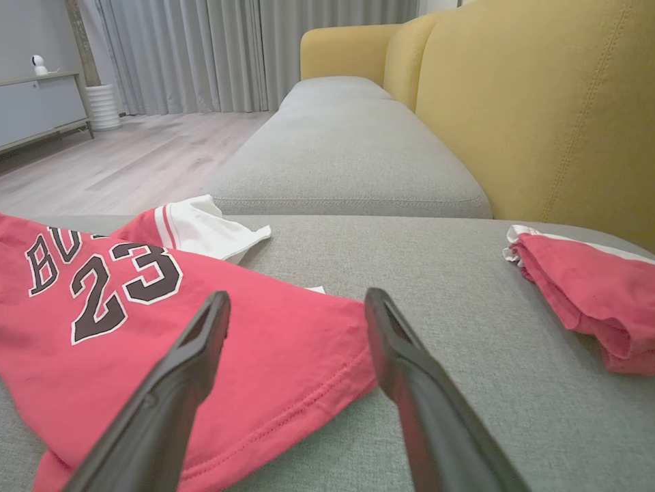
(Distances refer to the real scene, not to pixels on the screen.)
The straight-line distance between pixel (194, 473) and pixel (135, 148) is 266.2 cm.
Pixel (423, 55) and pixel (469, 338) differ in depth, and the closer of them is pixel (469, 338).
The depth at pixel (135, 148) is 231.8 cm.
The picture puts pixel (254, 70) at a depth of 340.3 cm.
